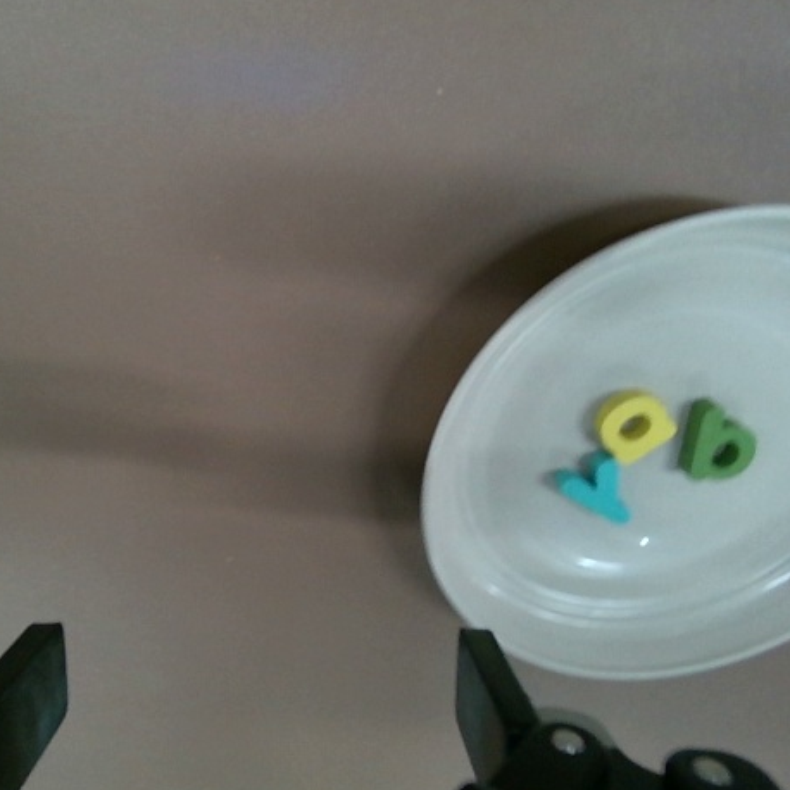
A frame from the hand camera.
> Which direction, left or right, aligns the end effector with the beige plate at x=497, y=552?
My answer: right.
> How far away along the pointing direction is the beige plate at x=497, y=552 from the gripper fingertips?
Around 4 in forward.
